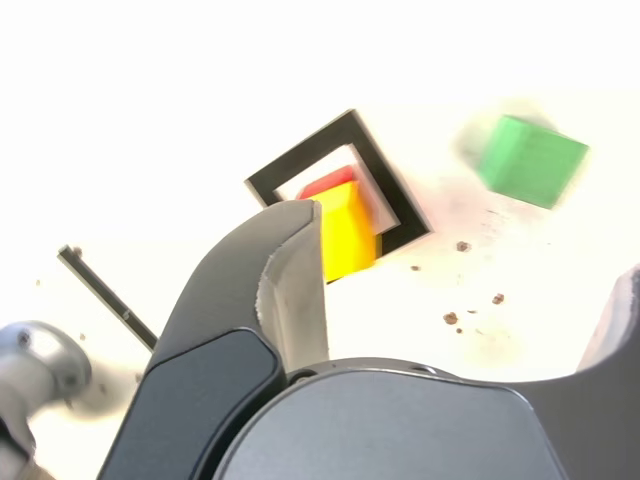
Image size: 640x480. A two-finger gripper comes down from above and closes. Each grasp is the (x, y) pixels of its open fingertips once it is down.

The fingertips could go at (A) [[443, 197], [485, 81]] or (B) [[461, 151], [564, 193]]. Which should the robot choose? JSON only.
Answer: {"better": "B", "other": "misses"}

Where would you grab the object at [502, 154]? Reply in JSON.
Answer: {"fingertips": [[452, 147], [579, 188]]}

